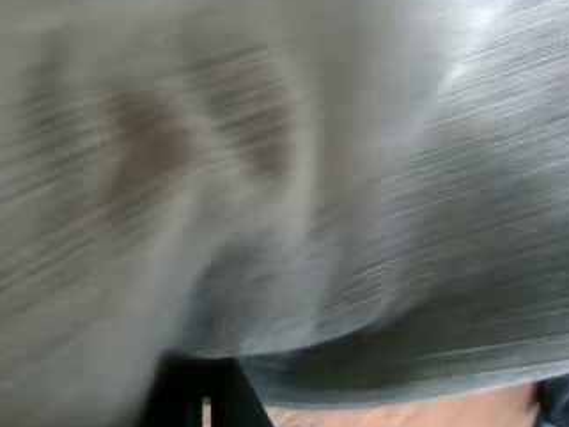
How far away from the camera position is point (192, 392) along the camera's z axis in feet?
0.269

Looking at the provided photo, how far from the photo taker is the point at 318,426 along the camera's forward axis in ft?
0.498

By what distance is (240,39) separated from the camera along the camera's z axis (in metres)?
0.086

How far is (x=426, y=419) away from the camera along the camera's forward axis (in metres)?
0.225

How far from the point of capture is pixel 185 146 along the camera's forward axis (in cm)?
8.4

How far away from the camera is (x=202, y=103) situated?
8.4 cm

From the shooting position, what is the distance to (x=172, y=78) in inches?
3.17

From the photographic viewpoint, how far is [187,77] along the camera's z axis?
0.268 ft
